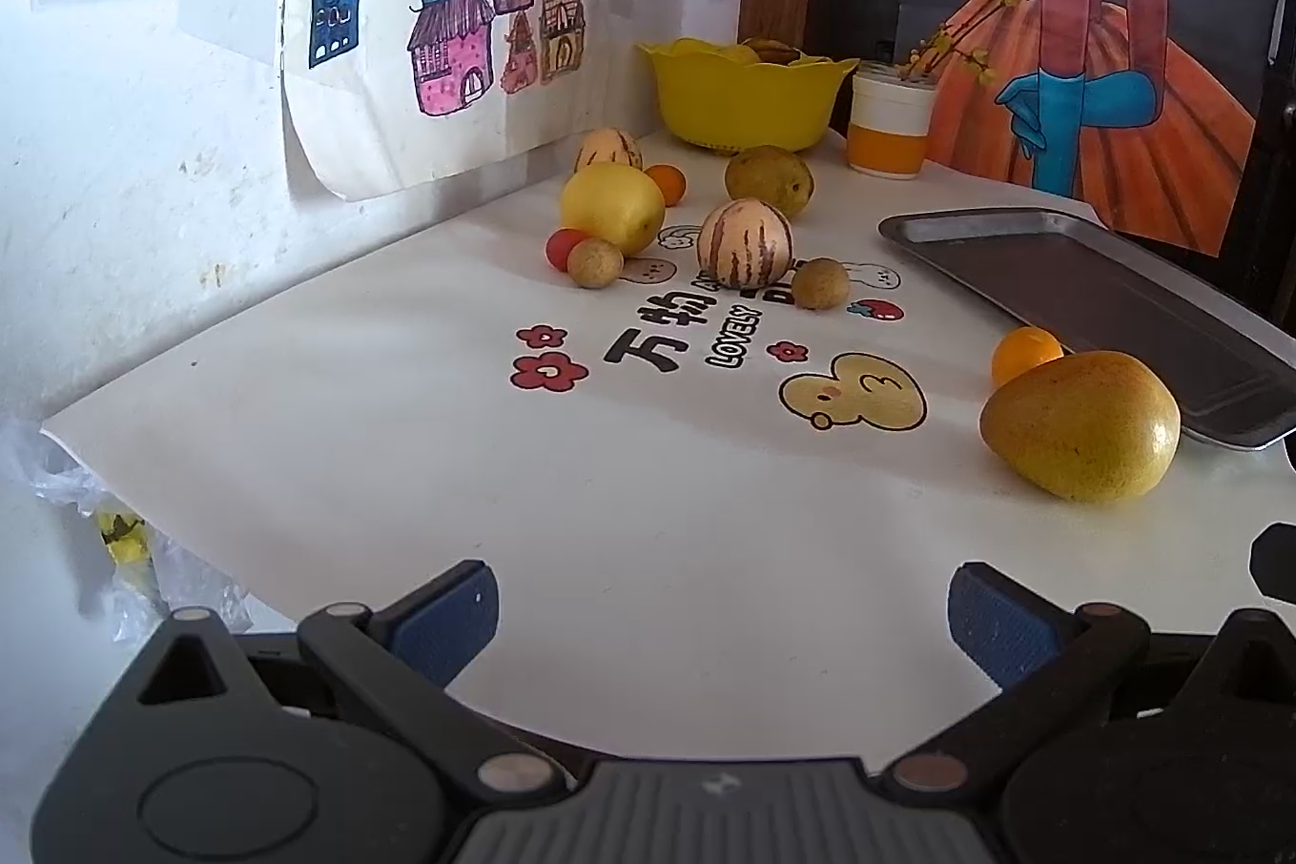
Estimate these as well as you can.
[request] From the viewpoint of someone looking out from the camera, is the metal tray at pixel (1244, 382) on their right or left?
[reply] right
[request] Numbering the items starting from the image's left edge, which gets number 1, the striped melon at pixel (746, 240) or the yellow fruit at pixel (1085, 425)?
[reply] the striped melon
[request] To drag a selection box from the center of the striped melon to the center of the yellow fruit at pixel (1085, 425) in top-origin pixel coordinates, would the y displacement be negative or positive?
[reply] positive
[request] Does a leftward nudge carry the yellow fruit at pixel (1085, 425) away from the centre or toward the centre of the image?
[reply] toward the centre
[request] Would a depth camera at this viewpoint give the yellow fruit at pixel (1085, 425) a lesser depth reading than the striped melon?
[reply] yes
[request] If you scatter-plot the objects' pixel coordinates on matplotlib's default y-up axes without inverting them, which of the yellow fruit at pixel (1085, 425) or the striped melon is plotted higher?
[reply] the yellow fruit
